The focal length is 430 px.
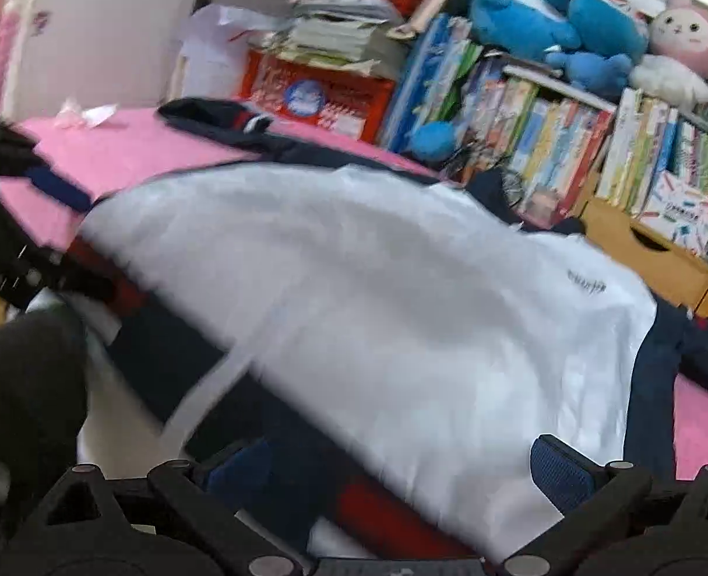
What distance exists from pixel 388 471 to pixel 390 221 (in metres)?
0.25

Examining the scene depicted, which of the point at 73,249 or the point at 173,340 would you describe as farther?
the point at 73,249

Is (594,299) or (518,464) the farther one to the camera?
(594,299)

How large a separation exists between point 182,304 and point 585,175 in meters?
0.62

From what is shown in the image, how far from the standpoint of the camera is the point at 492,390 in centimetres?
21.1

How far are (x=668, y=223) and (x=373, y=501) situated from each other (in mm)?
628

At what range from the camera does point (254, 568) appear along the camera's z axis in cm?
5.3

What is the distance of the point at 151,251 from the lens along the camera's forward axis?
23.7 centimetres

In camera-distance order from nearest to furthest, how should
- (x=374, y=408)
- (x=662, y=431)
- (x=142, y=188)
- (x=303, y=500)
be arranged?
(x=303, y=500) → (x=374, y=408) → (x=662, y=431) → (x=142, y=188)

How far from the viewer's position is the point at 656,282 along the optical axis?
553 millimetres

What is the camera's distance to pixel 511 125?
0.67 meters

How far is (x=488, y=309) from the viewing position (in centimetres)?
29.3

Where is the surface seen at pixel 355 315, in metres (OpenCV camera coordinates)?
(0.001, 0.014, 0.227)

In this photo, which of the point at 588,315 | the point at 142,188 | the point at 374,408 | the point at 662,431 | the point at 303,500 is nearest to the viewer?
the point at 303,500

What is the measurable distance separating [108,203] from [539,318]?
1.050 ft

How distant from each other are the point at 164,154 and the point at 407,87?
437 mm

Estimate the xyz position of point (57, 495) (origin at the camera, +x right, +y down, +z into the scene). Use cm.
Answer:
(-6.3, 3.9, 6.7)

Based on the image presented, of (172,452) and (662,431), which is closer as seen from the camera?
(172,452)

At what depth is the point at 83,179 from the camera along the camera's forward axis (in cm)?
34.5

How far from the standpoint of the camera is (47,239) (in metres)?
0.25

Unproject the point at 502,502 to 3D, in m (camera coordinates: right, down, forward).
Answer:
(0.057, 0.084, 0.150)

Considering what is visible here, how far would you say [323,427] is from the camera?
0.549ft

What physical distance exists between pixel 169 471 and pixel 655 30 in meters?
0.88
